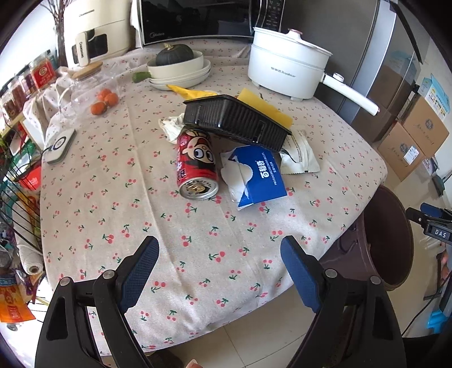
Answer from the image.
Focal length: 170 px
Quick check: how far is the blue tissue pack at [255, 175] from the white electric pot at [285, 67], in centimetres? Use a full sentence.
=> The blue tissue pack at [255, 175] and the white electric pot at [285, 67] sit about 32.3cm from each other.
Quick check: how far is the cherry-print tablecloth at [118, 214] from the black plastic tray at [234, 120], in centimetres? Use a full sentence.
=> The cherry-print tablecloth at [118, 214] and the black plastic tray at [234, 120] sit about 18.5cm from each other.
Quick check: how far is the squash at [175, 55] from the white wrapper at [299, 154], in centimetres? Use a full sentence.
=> The squash at [175, 55] and the white wrapper at [299, 154] sit about 36.6cm from each other.
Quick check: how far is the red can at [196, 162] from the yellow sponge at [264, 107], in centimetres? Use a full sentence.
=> The red can at [196, 162] and the yellow sponge at [264, 107] sit about 12.6cm from each other.
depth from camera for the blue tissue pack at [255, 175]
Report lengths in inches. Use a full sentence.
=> The blue tissue pack at [255, 175] is at a depth of 8.6in.
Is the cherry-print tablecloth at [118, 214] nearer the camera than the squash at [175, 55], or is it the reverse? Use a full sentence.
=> The nearer to the camera, of the cherry-print tablecloth at [118, 214] and the squash at [175, 55], is the cherry-print tablecloth.
